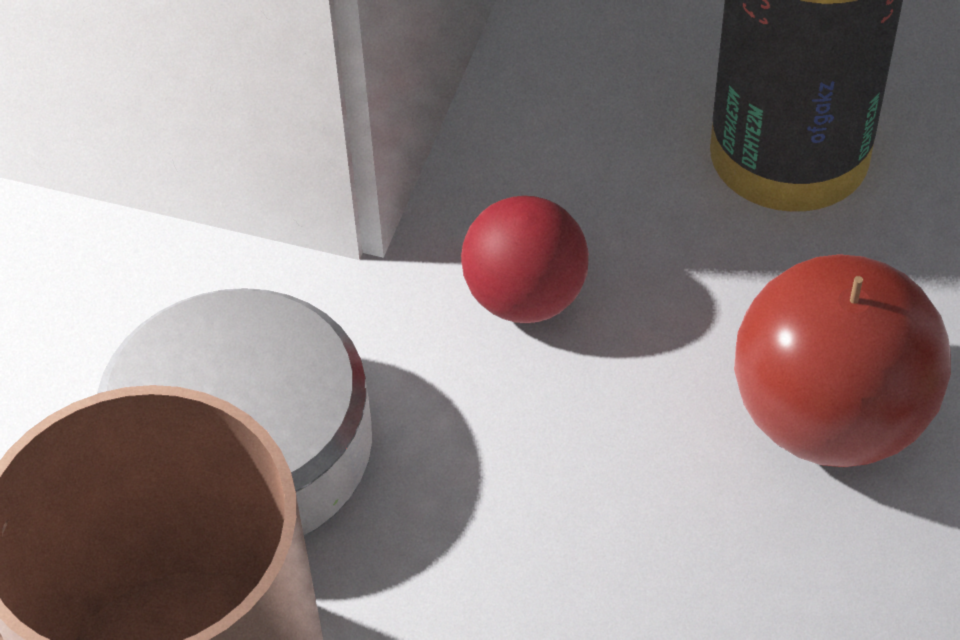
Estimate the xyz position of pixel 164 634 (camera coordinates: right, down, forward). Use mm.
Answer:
(-96, 95, 589)

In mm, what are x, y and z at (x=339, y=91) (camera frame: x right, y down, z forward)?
(-44, -72, 614)

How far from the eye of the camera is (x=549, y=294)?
63.6 cm

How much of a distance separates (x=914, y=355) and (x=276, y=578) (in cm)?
21.1

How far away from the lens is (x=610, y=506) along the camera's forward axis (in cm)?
61.8

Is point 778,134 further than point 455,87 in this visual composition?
No

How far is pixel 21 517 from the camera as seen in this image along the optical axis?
53.0cm

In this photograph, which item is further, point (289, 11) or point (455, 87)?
point (455, 87)

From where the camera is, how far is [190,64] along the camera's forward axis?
24.65 inches

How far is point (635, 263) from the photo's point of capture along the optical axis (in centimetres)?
67.8

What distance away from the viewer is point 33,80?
658 millimetres

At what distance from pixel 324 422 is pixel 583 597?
0.096 metres

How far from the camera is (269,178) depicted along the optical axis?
0.660 metres

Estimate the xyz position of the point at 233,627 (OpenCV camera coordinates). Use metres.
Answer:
(-0.061, 0.077, 0.484)

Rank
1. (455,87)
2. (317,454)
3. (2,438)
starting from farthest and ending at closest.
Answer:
(455,87), (2,438), (317,454)

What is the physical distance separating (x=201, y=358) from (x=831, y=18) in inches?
8.92

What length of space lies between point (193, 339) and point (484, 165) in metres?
0.143

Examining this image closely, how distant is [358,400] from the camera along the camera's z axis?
60.5 cm

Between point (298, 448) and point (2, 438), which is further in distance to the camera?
point (2, 438)

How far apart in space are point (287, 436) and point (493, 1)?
0.235m

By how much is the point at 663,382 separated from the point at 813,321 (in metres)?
0.075

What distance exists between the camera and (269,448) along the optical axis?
514 mm

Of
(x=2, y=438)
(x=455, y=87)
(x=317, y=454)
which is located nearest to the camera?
(x=317, y=454)
